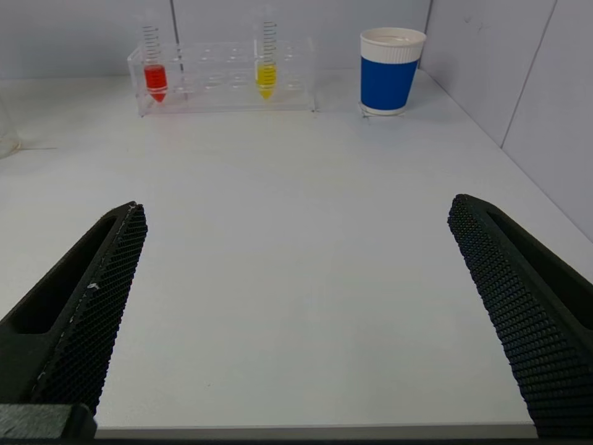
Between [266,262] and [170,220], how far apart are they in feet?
0.332

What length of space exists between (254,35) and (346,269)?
1.595ft

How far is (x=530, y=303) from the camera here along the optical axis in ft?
0.290

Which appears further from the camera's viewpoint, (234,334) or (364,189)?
(364,189)

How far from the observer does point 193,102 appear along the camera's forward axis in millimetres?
538

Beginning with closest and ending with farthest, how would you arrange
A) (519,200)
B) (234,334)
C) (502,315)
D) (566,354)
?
(566,354), (502,315), (234,334), (519,200)

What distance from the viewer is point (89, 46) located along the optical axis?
2.074ft

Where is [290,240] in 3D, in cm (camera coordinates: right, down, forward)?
(-0.6, 1.5, 33.0)

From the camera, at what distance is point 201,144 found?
0.461 m

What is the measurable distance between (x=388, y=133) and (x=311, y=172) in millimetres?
132

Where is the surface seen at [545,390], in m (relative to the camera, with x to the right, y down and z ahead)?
(0.050, 0.034, 0.084)

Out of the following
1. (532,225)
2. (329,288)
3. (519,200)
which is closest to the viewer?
(329,288)

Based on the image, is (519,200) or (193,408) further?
(519,200)

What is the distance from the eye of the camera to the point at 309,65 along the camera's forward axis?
585 millimetres

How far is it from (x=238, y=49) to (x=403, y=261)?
0.494m

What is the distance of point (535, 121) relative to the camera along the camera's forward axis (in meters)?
0.400

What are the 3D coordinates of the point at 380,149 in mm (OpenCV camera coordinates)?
(92, -80, 456)

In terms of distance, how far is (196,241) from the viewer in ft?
1.069

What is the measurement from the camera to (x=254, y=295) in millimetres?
282

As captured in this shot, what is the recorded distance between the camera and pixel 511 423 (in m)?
0.214

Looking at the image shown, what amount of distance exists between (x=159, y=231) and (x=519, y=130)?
367 millimetres

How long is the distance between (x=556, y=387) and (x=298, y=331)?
18.8 cm
